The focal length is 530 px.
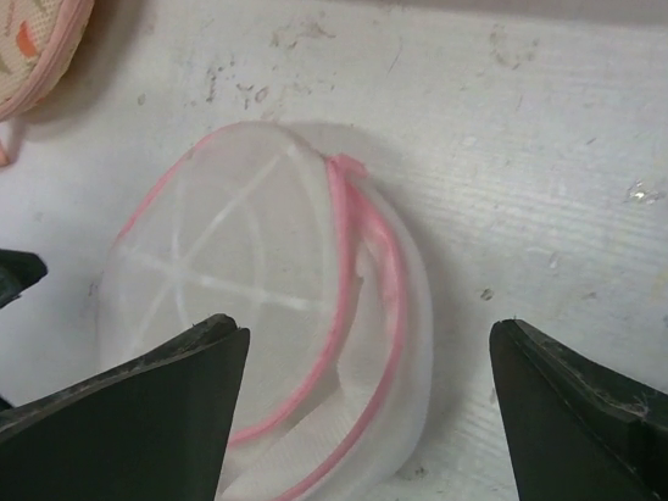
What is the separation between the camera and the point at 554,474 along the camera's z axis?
0.315ft

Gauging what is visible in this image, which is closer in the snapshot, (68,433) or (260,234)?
(68,433)

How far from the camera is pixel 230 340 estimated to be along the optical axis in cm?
14.0

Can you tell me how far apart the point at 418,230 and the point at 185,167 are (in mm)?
112

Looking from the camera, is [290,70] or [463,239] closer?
[463,239]

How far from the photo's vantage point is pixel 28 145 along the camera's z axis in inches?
16.55

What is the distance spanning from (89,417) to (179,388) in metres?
0.027

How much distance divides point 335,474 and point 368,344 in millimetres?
52

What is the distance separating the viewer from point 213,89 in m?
0.324

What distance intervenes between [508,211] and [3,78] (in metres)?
0.334

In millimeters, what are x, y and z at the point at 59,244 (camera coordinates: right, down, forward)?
(-194, -4, 391)

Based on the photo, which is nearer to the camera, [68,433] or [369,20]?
[68,433]

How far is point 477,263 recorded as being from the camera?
0.233 meters

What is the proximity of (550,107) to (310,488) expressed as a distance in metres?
0.186

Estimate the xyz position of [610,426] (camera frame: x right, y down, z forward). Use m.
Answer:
(0.040, 0.025, 0.073)

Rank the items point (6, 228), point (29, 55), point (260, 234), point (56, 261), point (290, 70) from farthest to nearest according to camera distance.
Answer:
point (6, 228), point (56, 261), point (29, 55), point (290, 70), point (260, 234)

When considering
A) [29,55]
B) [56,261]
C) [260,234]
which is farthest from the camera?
[56,261]

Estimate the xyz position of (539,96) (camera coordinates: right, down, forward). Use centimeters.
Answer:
(9.0, -6.7, 22.5)

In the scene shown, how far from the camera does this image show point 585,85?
0.215 metres

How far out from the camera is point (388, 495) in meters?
0.246

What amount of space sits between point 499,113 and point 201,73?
18.8 cm

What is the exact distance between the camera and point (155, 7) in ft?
1.174

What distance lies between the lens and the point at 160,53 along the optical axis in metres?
0.352
